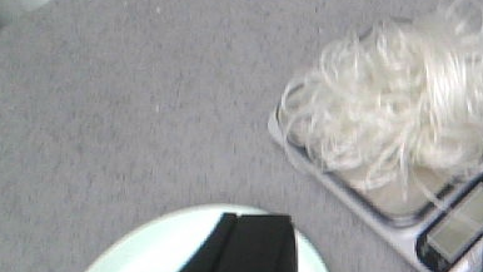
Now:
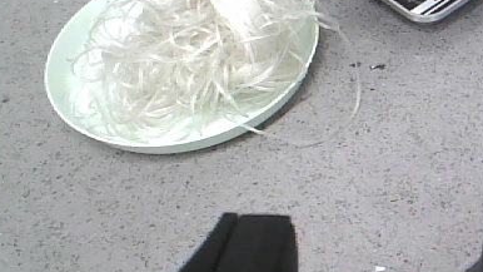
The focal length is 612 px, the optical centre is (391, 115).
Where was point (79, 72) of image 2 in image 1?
out of view
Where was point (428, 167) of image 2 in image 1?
out of view
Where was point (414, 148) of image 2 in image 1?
out of view
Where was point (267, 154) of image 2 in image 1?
out of view
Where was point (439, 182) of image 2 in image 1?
out of view
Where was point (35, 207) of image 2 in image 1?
out of view
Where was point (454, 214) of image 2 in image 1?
out of view
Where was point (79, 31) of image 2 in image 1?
out of view
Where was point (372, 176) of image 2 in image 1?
out of view
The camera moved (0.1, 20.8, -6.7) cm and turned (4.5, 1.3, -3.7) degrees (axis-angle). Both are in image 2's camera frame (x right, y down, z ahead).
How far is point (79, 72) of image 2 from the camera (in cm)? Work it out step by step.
Same point in image 1: out of view, so can't triangulate
Depth by eye ~ 42.2 cm
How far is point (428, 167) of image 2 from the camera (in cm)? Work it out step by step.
Same point in image 1: out of view, so can't triangulate
Depth by eye ~ 37.2 cm
